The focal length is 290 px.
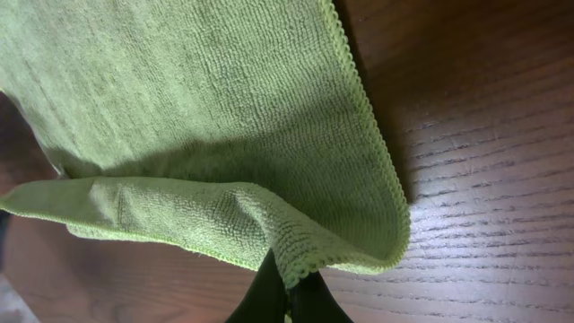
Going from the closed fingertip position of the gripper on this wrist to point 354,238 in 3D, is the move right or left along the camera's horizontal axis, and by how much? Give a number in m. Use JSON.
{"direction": "right", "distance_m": 0.030}

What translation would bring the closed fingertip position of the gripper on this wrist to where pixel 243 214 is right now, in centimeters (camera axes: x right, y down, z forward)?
(-1.7, -1.2, 2.7)

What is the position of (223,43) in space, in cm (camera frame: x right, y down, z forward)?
(-2.5, -4.9, 12.1)

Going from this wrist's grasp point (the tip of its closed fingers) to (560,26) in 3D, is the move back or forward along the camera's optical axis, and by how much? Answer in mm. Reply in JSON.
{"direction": "back", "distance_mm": 18}

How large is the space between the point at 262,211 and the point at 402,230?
0.182 ft

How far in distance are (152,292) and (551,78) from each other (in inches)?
13.44

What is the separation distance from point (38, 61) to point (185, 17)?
6.31 inches

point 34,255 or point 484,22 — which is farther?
point 34,255

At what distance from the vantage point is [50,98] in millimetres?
220

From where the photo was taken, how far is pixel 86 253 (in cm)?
34.5

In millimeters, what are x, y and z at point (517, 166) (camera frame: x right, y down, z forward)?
(77, 2, 95)

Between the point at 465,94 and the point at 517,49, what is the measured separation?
17 millimetres

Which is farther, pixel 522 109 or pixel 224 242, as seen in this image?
pixel 224 242

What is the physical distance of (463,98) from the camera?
9.4 centimetres

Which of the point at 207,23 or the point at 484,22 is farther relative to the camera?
the point at 207,23

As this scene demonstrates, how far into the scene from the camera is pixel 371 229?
12.0 cm

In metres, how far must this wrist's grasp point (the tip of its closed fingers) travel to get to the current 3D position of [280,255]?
0.018

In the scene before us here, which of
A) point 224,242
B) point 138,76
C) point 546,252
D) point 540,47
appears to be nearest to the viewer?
point 540,47

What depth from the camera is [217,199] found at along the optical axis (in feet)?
0.440

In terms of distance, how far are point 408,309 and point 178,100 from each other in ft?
0.509

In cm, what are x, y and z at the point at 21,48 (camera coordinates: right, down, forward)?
(-19.6, -8.3, 21.6)

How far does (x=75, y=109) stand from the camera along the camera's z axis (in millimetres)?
207

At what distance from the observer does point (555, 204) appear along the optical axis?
0.309ft

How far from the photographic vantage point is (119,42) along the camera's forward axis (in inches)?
6.04

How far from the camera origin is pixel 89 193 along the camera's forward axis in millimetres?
219

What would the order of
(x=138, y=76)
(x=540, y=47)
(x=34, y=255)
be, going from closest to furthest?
(x=540, y=47) → (x=138, y=76) → (x=34, y=255)
